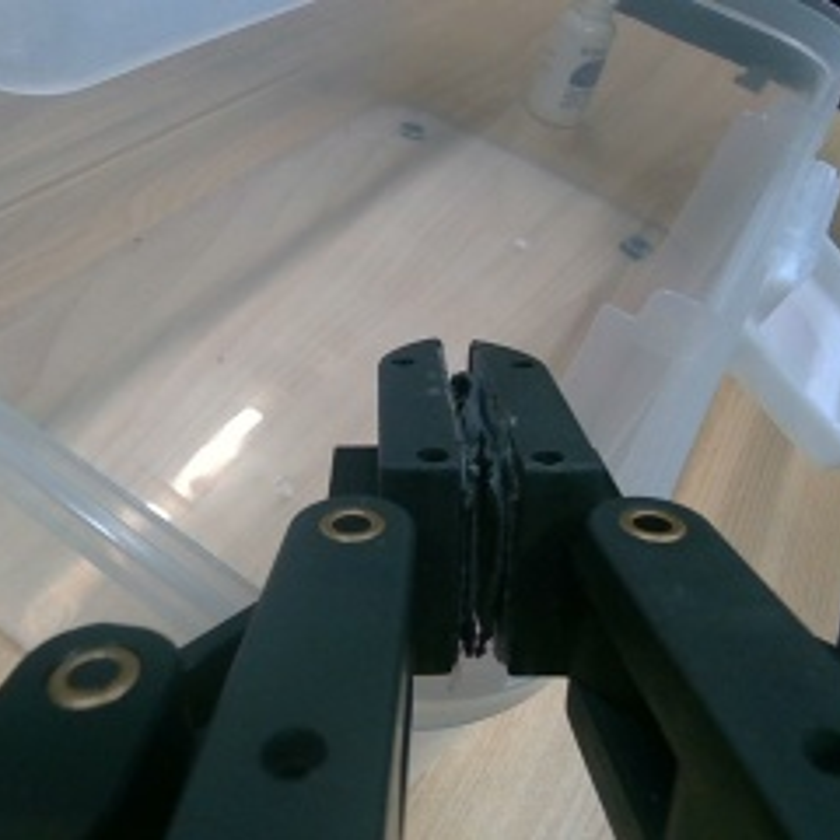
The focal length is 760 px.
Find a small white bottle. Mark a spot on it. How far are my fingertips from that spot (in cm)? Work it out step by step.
Where the fingertips would meet: at (463, 470), depth: about 11.4 cm
Small white bottle: at (582, 36), depth: about 37.2 cm
Forward = object depth - fingertip depth = 37.2 - 11.4 = 25.8 cm
Right of the fingertips: about 8.1 cm
Down from the fingertips: about -19.7 cm
Total distance = sqrt(forward^2 + right^2 + down^2) = sqrt(25.8^2 + 8.1^2 + (-19.7)^2) = 33.5 cm
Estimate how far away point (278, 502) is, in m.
0.214
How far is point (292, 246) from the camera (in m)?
0.289
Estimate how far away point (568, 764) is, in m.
0.184
